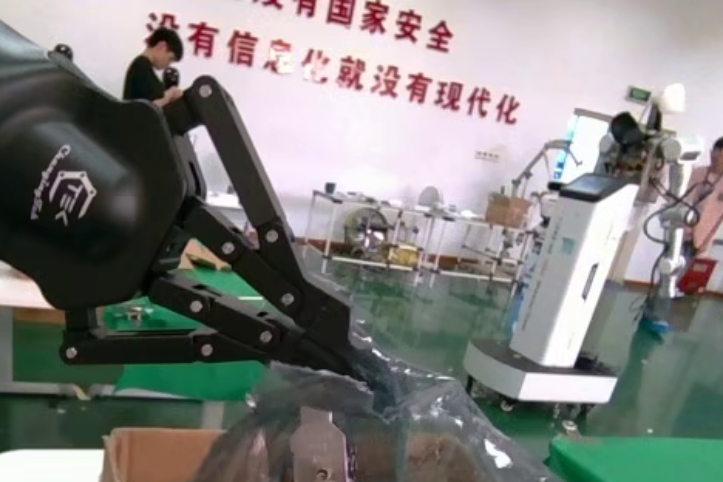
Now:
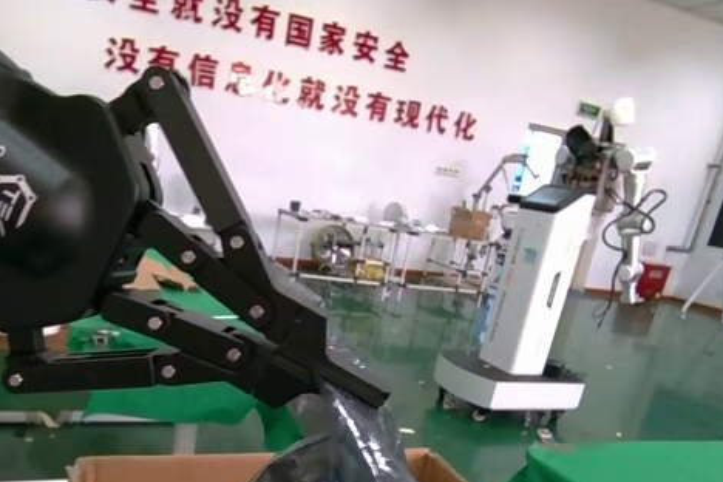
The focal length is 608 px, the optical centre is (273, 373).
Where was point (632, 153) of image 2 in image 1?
[680, 142]
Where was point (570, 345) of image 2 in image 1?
[605, 338]
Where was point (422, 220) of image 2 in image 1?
[458, 205]
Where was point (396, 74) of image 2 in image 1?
[438, 55]
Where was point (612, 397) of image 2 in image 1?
[646, 393]
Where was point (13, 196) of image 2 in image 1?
[76, 191]
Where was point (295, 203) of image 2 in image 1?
[330, 184]
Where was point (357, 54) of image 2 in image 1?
[399, 34]
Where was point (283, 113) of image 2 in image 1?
[321, 93]
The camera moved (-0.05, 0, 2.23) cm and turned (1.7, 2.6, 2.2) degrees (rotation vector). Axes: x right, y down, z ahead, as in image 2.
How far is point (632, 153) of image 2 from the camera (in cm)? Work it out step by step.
Same point in image 1: (680, 142)
Lens distortion: small
Without the rotation = (680, 142) rotated by (-1.7, -2.6, -2.2) degrees = (629, 154)
Parallax in x = 629 − 632 = -3 px, too small to triangulate
Depth ≈ 273.6 cm
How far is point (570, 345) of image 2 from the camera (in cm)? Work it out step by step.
Same point in image 1: (605, 338)
Lens distortion: small
Without the rotation = (605, 338) rotated by (-1.7, -2.6, -2.2) degrees = (568, 345)
Parallax in x = 568 − 570 = -2 px, too small to triangulate
Depth ≈ 488.1 cm
